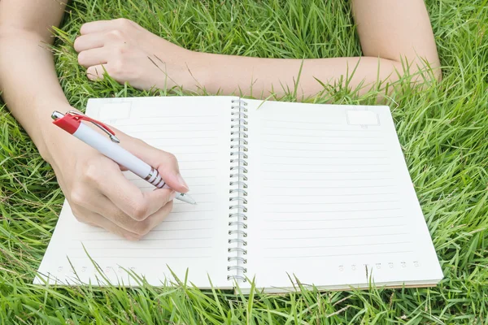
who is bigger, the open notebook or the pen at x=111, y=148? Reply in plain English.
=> The open notebook, at its longest.
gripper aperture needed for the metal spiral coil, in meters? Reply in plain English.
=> Maybe 0.015m.
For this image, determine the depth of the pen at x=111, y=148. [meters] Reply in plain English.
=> About 0.534m.
